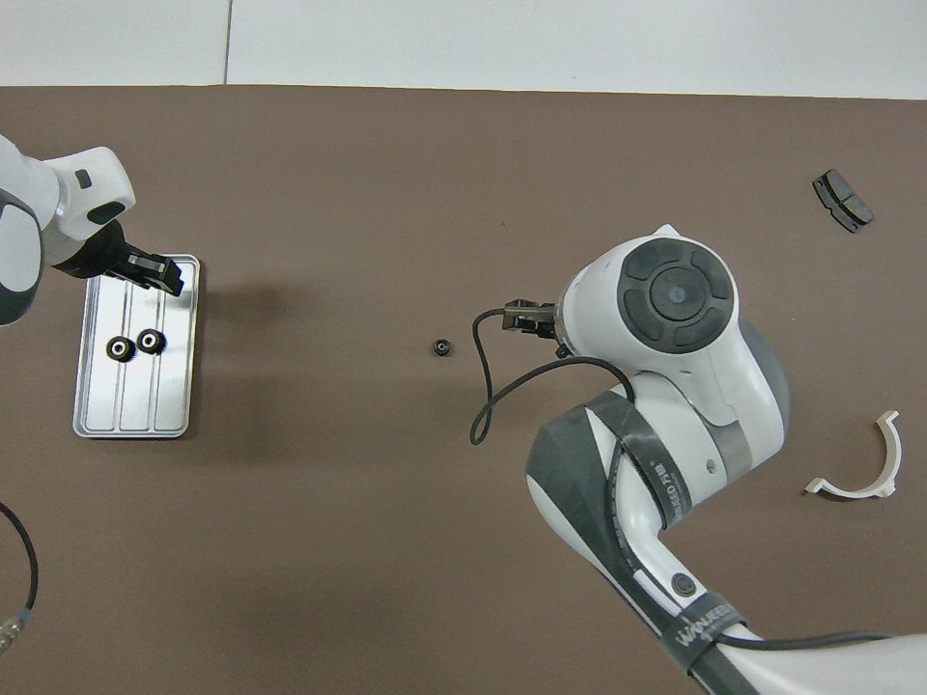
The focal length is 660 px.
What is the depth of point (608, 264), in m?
0.42
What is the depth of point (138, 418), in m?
0.85
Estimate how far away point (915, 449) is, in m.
0.86
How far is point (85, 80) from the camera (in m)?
0.93
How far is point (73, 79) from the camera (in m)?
0.93
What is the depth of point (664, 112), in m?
0.93
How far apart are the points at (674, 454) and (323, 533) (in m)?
0.57
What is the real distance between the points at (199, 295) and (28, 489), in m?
0.33
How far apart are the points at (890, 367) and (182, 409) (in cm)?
93.3
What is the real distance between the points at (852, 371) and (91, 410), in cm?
100.2
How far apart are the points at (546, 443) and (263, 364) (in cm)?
55.5
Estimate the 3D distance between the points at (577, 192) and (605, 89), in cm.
15.9
